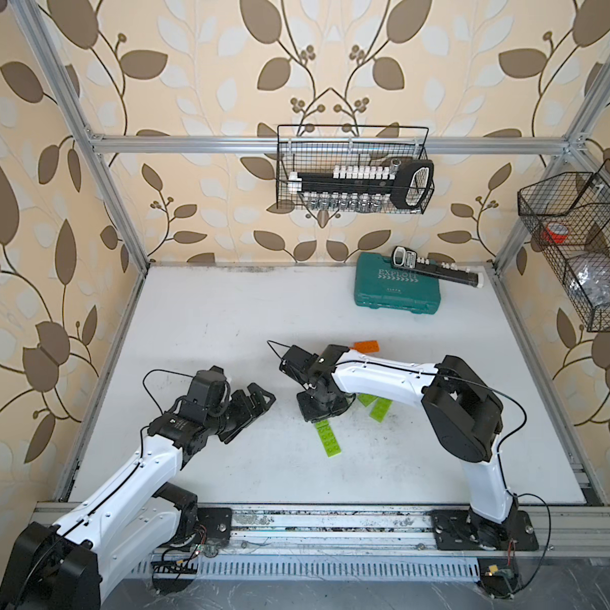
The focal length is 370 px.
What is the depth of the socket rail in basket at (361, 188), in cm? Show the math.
Endpoints: (361, 166), (361, 210)
Actual size ~ 10.4 cm
Size in the image = 210 - 166 = 44 px
Distance = focal length * actual size / size in the image = 370 * 10.4 / 44 = 87.5 cm
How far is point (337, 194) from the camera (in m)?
0.87
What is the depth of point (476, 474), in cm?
57.8
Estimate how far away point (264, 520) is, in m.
0.77
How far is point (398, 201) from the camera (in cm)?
88.6
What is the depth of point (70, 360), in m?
0.89
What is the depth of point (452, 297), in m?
1.13
